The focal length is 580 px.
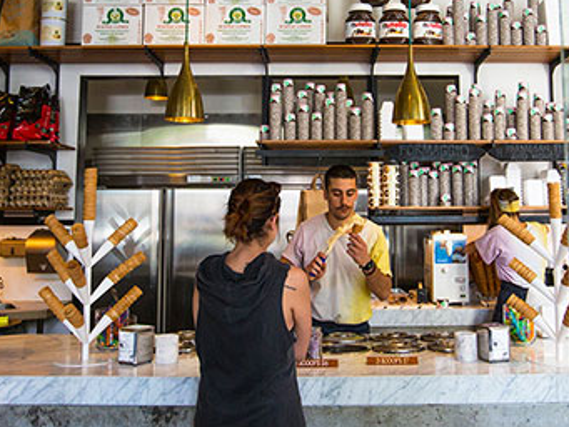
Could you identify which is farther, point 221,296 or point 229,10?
point 229,10

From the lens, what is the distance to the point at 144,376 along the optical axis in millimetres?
1993

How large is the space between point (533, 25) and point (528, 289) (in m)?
2.07

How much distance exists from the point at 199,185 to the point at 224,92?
872 millimetres

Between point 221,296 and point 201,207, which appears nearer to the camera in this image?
point 221,296

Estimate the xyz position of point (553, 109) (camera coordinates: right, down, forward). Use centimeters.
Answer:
(205, -79, 455)

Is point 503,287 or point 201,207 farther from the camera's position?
point 201,207

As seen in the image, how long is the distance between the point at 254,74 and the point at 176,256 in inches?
65.5

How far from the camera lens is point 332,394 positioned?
198 centimetres

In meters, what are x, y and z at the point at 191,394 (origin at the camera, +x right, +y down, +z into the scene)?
(-0.33, 0.63, 1.97)

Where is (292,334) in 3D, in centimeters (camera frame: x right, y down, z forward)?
(2, 36, 171)

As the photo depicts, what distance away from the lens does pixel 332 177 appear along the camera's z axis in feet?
10.0

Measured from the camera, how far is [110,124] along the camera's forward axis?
16.6 ft

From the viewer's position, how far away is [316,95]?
449cm

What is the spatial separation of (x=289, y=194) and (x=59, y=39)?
219 centimetres

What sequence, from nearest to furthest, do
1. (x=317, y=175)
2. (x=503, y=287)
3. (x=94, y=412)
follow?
(x=94, y=412)
(x=503, y=287)
(x=317, y=175)

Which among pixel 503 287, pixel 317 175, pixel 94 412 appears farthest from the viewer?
pixel 317 175

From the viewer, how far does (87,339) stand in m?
2.24

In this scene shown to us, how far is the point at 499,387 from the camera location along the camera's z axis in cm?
201

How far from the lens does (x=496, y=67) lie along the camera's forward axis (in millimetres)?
4892

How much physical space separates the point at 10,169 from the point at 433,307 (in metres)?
3.33

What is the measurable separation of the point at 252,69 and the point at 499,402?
139 inches

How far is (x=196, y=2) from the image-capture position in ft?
14.5
